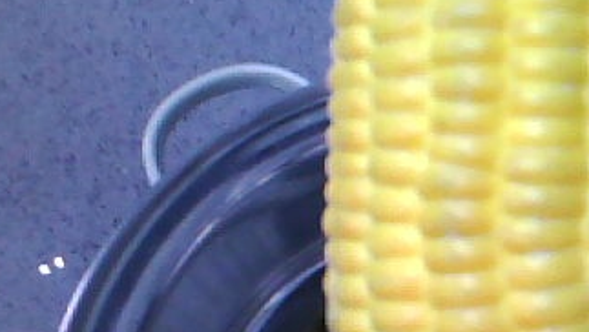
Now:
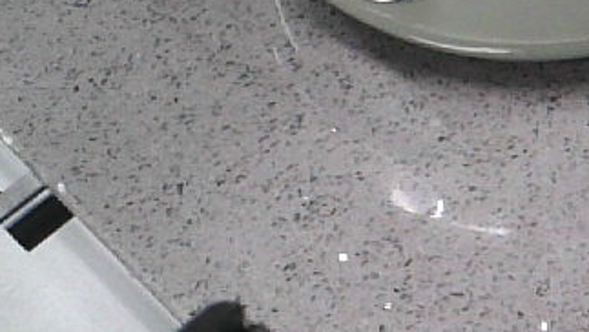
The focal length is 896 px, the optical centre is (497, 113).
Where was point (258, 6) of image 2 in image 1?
out of view
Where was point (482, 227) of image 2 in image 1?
out of view
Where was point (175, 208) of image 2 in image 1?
out of view
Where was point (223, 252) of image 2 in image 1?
out of view
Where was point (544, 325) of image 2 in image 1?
out of view
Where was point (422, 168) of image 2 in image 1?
out of view
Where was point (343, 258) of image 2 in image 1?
out of view
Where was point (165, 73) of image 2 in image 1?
out of view
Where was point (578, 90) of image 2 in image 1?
out of view
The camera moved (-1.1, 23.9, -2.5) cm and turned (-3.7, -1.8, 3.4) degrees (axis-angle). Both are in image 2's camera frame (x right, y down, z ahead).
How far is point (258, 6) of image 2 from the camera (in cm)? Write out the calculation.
In image 1: out of view, so can't triangulate
Depth ~ 37.5 cm
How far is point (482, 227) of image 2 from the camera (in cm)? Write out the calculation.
In image 1: out of view, so can't triangulate
Depth ~ 31.9 cm
